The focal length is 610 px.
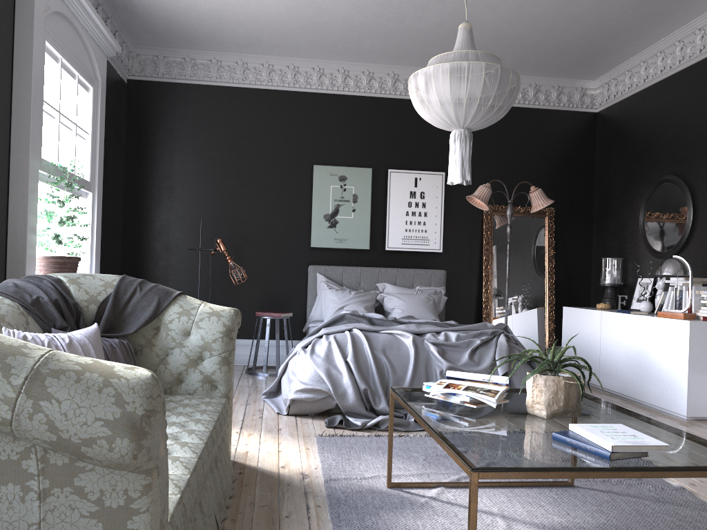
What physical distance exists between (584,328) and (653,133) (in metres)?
2.38

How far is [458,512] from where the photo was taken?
3.07 m

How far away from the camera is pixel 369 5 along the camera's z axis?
616 centimetres

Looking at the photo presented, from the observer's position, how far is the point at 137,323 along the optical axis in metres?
3.60

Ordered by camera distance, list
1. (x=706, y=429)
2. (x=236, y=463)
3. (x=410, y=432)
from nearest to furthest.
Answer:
(x=236, y=463)
(x=410, y=432)
(x=706, y=429)

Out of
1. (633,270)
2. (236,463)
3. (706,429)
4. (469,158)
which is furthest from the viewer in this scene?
(633,270)

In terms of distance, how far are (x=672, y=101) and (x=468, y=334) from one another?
3709 mm

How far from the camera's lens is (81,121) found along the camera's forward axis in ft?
18.6

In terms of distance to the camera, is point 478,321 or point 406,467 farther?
point 478,321

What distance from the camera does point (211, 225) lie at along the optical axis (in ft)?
25.3

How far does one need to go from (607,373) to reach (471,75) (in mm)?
4090

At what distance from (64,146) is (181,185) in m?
2.45

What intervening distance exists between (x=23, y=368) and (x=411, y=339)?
4.21 m

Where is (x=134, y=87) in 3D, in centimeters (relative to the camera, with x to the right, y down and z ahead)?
(-271, -235, 759)

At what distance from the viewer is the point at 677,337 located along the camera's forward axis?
552 centimetres

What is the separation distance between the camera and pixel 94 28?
18.3ft

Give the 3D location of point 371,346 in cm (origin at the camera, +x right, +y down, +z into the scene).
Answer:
(16, 59, 528)

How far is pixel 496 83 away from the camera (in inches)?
158

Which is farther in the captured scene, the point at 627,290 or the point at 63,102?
the point at 627,290

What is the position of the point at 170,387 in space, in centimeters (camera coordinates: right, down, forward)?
(-109, 66, 365)

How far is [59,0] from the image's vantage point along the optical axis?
485 centimetres

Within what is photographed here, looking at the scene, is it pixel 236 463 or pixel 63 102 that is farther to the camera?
pixel 63 102

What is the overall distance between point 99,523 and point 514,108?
7801mm
